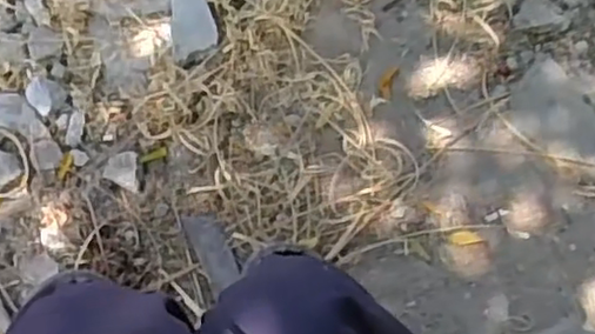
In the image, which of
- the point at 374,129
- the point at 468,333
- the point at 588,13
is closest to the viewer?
the point at 468,333

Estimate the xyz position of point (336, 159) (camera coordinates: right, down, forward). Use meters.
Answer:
(0.056, -0.010, 1.101)

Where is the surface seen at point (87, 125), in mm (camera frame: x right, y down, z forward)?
(-303, -60, 1085)

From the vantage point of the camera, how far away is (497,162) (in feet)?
3.748

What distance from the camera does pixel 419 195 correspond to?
1.099 m

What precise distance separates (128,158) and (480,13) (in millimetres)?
625

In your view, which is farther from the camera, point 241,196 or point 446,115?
point 446,115

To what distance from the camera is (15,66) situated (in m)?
1.110

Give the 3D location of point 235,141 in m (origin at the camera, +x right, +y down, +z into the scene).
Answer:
(-0.089, -0.036, 1.094)

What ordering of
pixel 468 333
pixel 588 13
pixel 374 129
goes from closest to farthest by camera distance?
pixel 468 333 < pixel 374 129 < pixel 588 13

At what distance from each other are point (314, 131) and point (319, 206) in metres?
0.125

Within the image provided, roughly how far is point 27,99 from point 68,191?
0.507ft

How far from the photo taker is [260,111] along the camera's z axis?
3.682 ft

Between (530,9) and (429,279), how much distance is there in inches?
20.54

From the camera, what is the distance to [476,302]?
1037 mm

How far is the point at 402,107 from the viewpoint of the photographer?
1174mm

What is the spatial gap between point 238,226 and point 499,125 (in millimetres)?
434

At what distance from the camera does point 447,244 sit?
107.5cm

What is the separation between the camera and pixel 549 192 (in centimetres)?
112.4

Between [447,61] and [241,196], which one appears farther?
[447,61]

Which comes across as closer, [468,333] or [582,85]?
[468,333]

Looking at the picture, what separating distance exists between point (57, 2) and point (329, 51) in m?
0.427

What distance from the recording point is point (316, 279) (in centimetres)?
43.6
